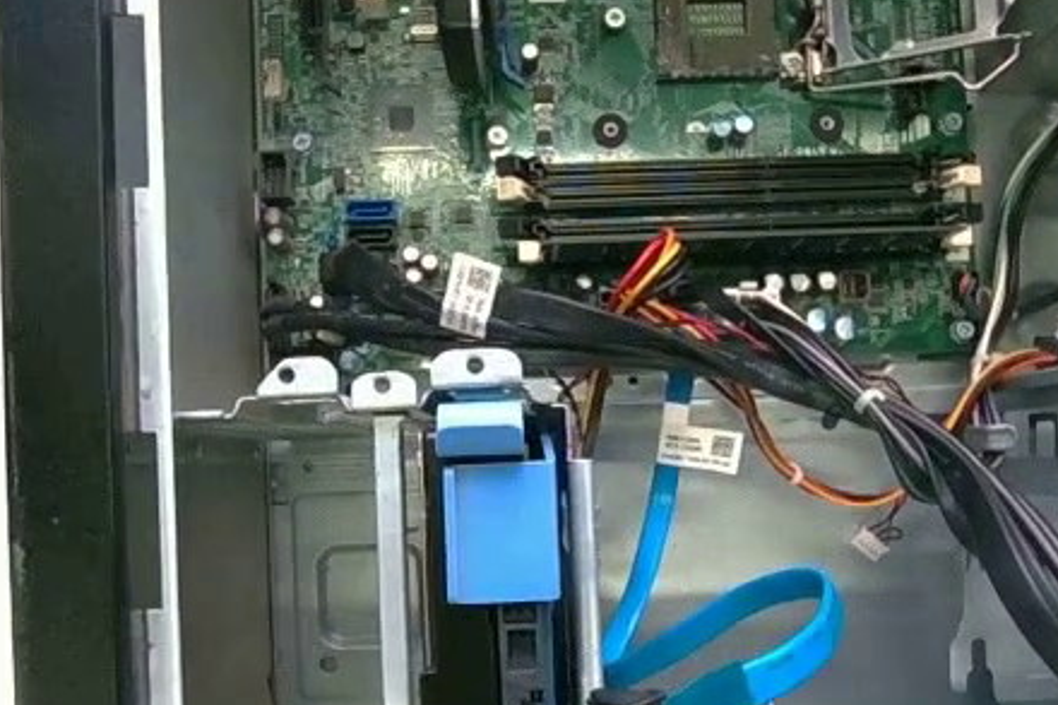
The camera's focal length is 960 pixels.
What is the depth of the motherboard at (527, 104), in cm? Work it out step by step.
Actual size ≈ 24.4 cm
Edge pixels: (260, 104), (970, 104)
Apparent size = 970 − 260 = 710 px
Depth = focal length × actual size / apparent size = 960 × 24.4 / 710 = 33.0 cm
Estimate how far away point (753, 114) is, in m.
0.328
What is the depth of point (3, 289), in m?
0.166
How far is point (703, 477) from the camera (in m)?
0.341
